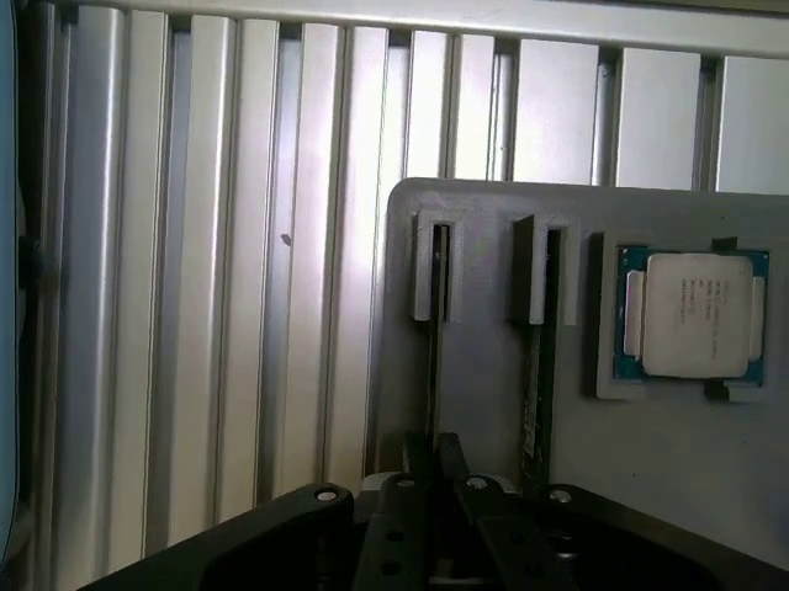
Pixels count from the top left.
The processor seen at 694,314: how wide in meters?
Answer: 0.05 m
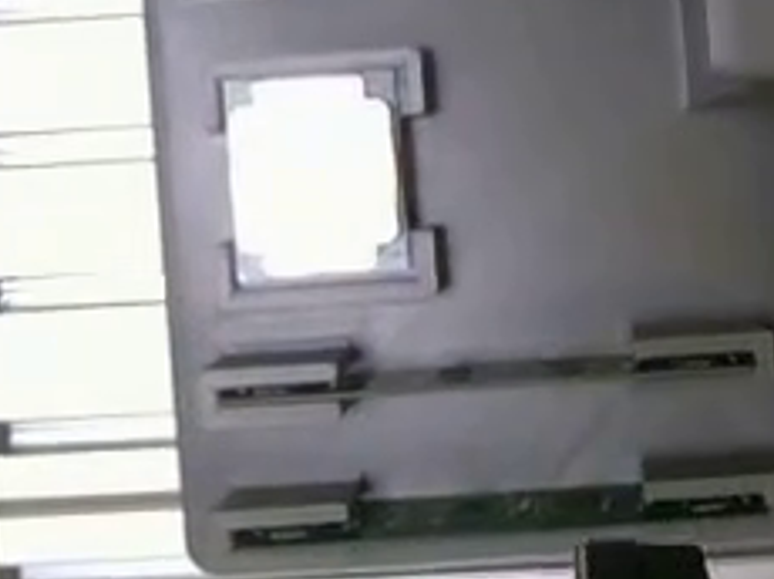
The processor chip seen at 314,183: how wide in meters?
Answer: 0.04 m
